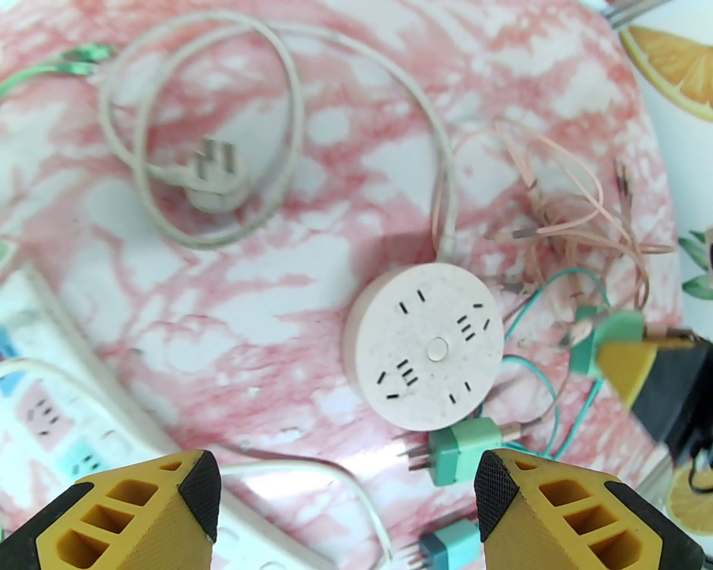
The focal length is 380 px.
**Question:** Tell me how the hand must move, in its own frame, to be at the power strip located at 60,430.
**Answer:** Left by 15.4cm, then down by 5.9cm, then forward by 4.3cm.

